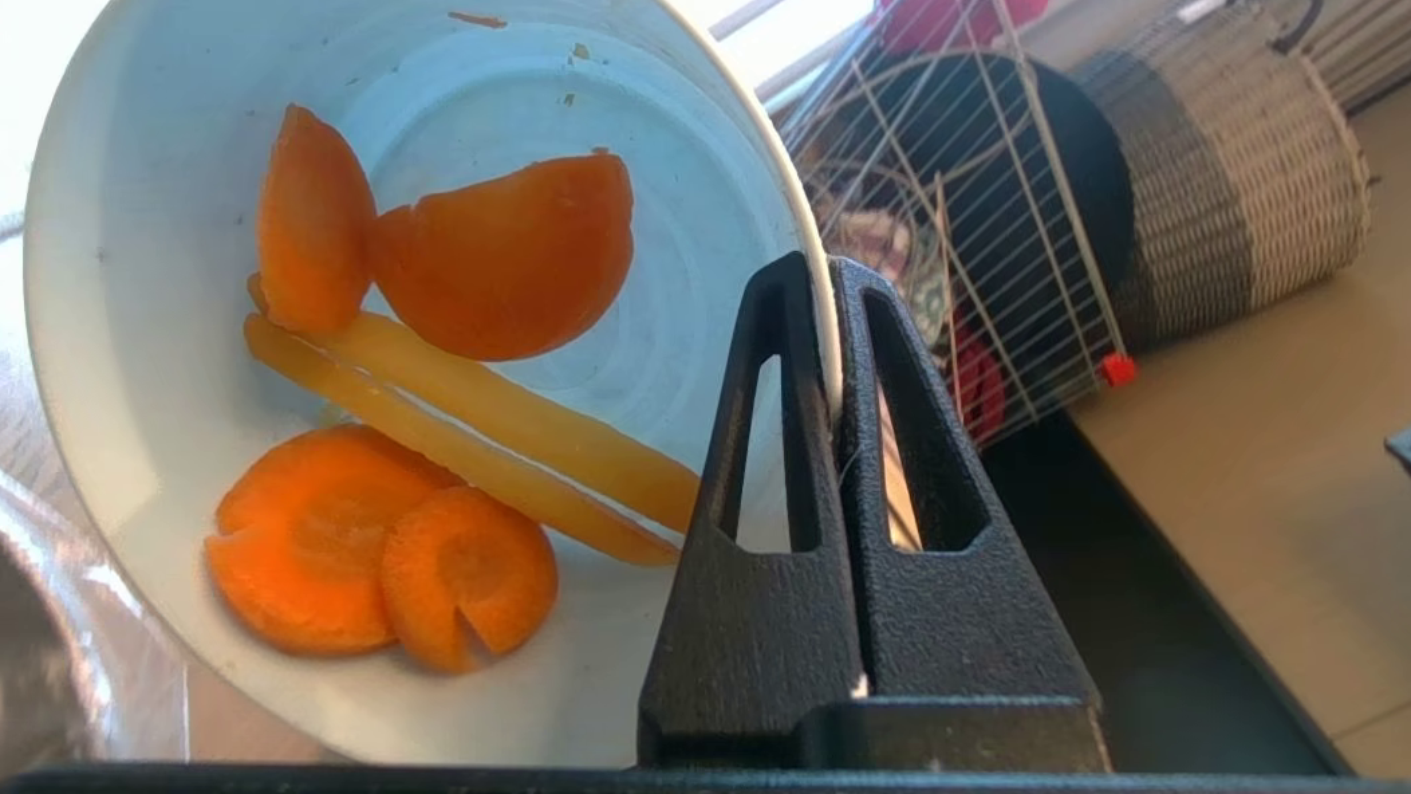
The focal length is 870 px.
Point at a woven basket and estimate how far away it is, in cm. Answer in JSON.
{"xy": [1245, 158], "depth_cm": 94.5}
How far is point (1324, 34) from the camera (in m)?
1.075
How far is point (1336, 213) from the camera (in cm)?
94.5
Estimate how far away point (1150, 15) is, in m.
1.069
